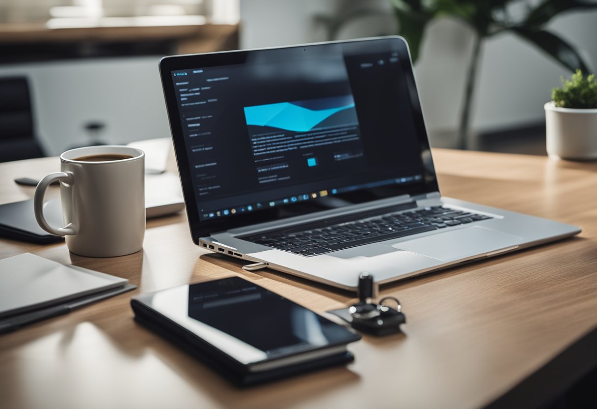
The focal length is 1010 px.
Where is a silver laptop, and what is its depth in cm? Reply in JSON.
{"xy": [324, 165], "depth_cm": 105.9}
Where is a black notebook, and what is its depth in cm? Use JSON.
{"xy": [243, 329], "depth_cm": 74.8}
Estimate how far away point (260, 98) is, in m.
1.031
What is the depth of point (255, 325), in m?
0.752
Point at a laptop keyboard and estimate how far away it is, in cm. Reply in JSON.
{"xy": [366, 231], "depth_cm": 99.7}
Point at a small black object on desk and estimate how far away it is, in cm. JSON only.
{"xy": [372, 311], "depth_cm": 79.0}
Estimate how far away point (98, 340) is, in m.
0.778
